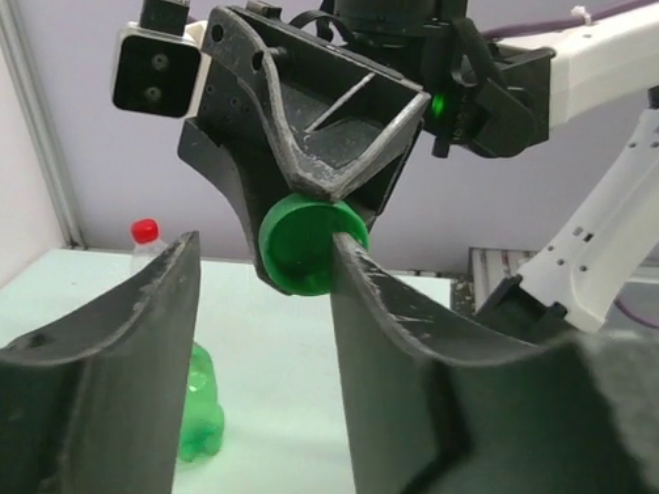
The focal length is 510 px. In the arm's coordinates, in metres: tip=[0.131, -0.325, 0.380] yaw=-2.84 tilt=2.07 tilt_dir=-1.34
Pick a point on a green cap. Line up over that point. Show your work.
Green cap: pixel (299, 226)
Where the gripper would land: (264, 244)
Error right in the picture ~ 0.011 m
Error up in the picture ~ 0.001 m
Picture right, in the arm's axes = (cos(yaw), sin(yaw)) = (cos(-2.84), sin(-2.84)) = (-0.955, -0.297)
Picture up, in the arm's axes = (-sin(yaw), cos(yaw)) = (0.297, -0.955)
Move = error right * picture right + error up * picture up = 0.011 * (-0.955, -0.297) + 0.001 * (0.297, -0.955) = (-0.010, -0.004) m
Goal = tip + move = (0.131, -0.325) + (-0.010, -0.004) = (0.121, -0.329) m
Distance to move = sqrt((-0.010)**2 + (-0.004)**2) = 0.011 m
Lined up before the move (within 0.02 m)? 0.011 < 0.02, so yes
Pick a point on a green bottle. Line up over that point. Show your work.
Green bottle: pixel (203, 422)
Where the gripper would land: (264, 244)
Error right in the picture ~ -0.107 m
Error up in the picture ~ 0.235 m, ignoring height (the point only appears below the landing spot because of the viewpoint)
Picture right, in the arm's axes = (cos(yaw), sin(yaw)) = (cos(-2.84), sin(-2.84)) = (-0.955, -0.297)
Picture up, in the arm's axes = (-sin(yaw), cos(yaw)) = (0.297, -0.955)
Move = error right * picture right + error up * picture up = -0.107 * (-0.955, -0.297) + 0.235 * (0.297, -0.955) = (0.172, -0.193) m
Goal = tip + move = (0.131, -0.325) + (0.172, -0.193) = (0.303, -0.518) m
Distance to move = sqrt(0.172**2 + (-0.193)**2) = 0.259 m
Lined up before the move (within 0.02 m)? 0.259 >= 0.02, so no
